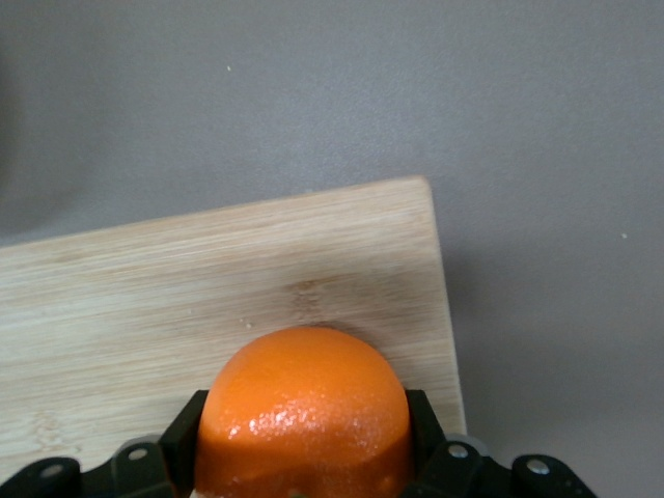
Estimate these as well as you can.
Question: distance from camera to the spot at pixel [462, 464]?
(1) 21 cm
(2) 45 cm
(3) 93 cm
(4) 10 cm
Answer: (4)

Question: Checking: how far is the spot at pixel [331, 423] from my camera right now?
(1) 6 cm
(2) 12 cm
(3) 8 cm
Answer: (2)

Question: Find the depth of the spot at pixel [147, 138].
(1) 17 cm
(2) 8 cm
(3) 12 cm
Answer: (1)

Question: What's the distance from my viewpoint to the spot at pixel [161, 331]?
(1) 8 cm
(2) 17 cm
(3) 36 cm
Answer: (2)

Question: Which of the spot at pixel [322, 467] and the spot at pixel [613, 31] is the camera farther from?
(1) the spot at pixel [322, 467]
(2) the spot at pixel [613, 31]
Answer: (2)

